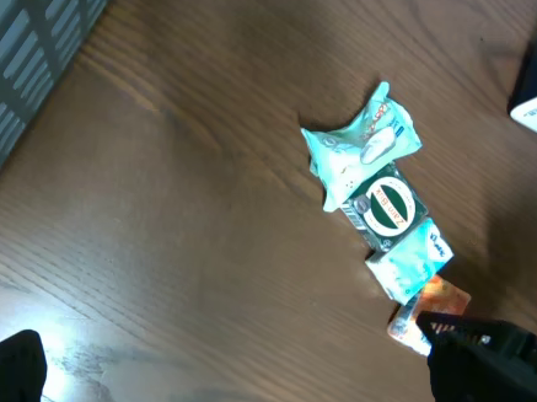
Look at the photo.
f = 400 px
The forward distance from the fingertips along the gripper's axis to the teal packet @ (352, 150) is 27 cm.
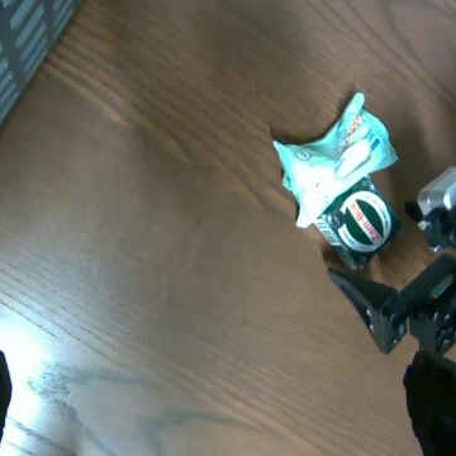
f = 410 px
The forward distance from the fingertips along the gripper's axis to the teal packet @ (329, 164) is 27 cm.
